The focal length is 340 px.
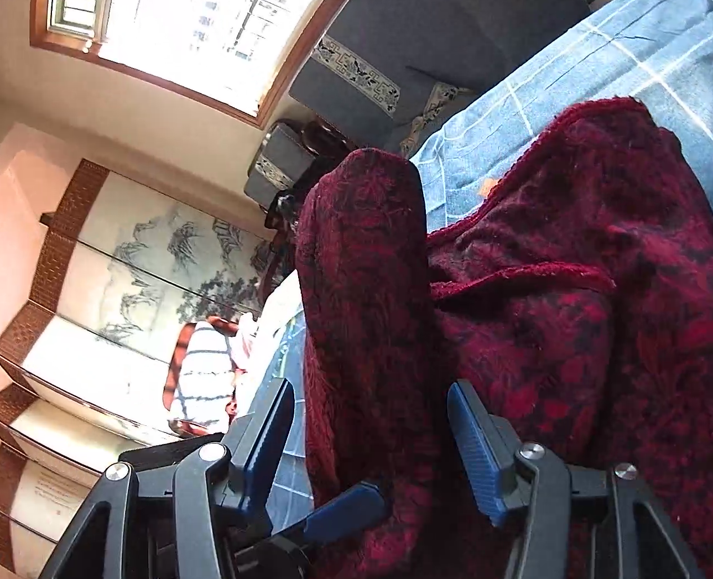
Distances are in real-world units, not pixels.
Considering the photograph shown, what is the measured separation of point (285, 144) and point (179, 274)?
3.574 feet

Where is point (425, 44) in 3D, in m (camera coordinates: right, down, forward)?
(0.215, -0.803, 0.884)

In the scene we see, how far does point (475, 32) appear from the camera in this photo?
769 mm

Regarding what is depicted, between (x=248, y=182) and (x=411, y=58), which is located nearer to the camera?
(x=411, y=58)

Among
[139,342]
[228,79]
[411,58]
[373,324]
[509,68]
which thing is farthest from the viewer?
[139,342]

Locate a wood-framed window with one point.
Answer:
(193,11)

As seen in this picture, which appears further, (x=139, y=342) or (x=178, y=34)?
(x=139, y=342)

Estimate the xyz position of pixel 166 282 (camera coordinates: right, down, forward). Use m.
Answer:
(-1.204, -0.051, 1.913)

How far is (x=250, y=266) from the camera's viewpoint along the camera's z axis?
7.066 feet

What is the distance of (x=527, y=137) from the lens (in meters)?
0.24

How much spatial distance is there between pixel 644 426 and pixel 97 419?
232.2 cm

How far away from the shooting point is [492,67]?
85.0cm

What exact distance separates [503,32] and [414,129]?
0.47 m

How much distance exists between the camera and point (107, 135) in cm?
165.2

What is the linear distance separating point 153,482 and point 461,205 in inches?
11.85

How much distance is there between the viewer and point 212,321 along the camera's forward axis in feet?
5.56

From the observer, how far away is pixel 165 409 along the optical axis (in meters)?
1.53

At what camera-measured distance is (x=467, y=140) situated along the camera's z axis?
325 mm
